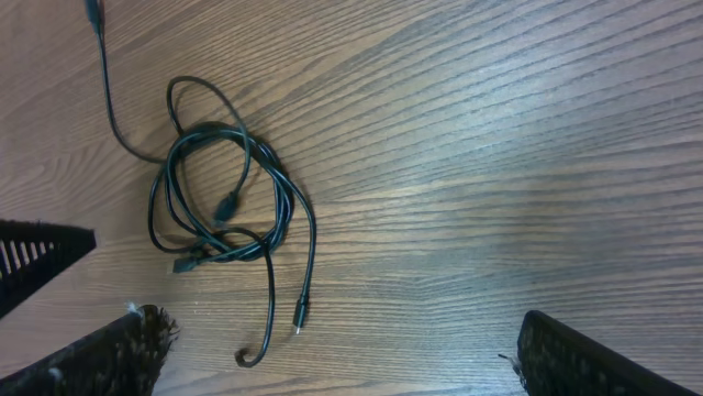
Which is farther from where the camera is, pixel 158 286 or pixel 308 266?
pixel 158 286

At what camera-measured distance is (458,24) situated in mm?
250

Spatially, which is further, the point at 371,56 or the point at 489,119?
the point at 371,56

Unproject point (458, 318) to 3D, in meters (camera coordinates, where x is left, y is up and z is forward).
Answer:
(-0.085, -0.094, 0.274)

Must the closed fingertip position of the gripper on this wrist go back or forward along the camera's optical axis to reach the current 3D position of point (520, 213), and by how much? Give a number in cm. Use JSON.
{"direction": "forward", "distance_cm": 15.3}

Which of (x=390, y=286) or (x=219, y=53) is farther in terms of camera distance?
(x=219, y=53)

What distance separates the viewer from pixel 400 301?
29.3 centimetres

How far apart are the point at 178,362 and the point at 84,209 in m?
0.233

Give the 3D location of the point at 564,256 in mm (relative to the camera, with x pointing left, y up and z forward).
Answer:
(-146, -41, 239)

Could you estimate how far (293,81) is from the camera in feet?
1.014

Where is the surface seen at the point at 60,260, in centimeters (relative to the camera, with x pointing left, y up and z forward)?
(19.1, -4.2, 23.5)

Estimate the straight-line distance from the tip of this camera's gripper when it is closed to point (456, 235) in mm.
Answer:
191

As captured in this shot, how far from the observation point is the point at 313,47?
298 millimetres

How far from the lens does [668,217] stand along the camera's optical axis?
214 mm

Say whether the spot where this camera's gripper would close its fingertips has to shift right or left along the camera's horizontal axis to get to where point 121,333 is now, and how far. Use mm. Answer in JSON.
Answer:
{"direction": "left", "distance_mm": 48}

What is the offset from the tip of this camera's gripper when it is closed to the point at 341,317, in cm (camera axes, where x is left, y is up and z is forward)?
(0.6, -7.3, 22.3)

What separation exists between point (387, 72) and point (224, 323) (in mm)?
301

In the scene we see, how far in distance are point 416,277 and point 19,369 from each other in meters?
0.707

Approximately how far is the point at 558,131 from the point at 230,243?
0.992 feet

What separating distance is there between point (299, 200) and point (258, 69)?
0.124 meters

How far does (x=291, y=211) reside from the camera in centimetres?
32.4

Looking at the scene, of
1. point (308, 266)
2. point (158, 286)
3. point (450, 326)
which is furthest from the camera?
point (158, 286)

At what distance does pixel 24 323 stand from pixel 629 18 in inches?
32.53

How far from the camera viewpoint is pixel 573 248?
0.236m

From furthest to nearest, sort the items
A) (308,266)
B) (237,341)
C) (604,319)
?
(237,341), (308,266), (604,319)

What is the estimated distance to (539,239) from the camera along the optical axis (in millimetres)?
245

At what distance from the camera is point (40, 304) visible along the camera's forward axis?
535 mm
